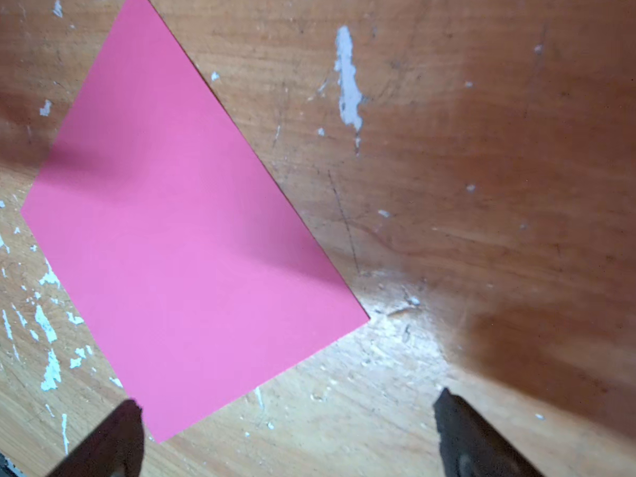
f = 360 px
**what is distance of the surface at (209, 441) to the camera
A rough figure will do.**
approximately 17 cm

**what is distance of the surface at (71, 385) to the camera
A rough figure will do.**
approximately 21 cm

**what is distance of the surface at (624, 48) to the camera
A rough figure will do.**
approximately 8 cm

